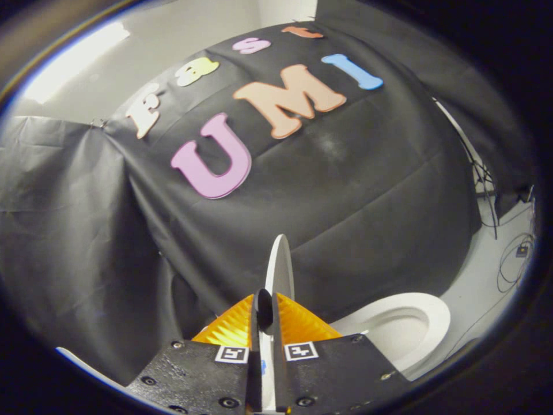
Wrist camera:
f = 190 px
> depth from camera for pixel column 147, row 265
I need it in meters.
It's roughly 0.520m from the lens.
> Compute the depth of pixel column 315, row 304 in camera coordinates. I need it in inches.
21.9in.
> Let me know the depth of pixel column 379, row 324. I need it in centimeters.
Somewhere near 39.5cm.
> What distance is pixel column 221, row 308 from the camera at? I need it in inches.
Estimated at 21.8in.
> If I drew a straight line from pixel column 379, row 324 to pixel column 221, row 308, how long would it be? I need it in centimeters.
Just about 54.9cm.
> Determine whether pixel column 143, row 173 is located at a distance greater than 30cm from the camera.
Yes.
